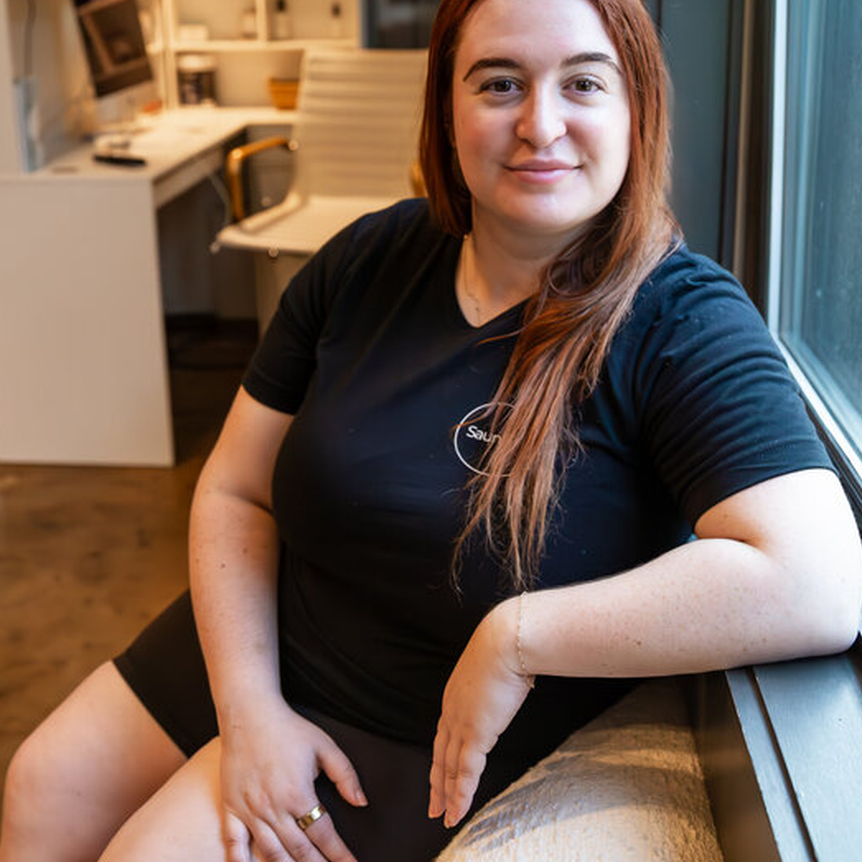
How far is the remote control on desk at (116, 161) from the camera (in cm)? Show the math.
Opposite edges: (92, 157), (147, 162)
Real span ≈ 15.6 cm
Apparent span = √((147 − 92)² + (162 − 157)²) = 55 px
Focal length ≈ 1190 px
Distance from the camera = focal length × real span / apparent span = 1190 × 15.6 / 55 = 337.5 cm
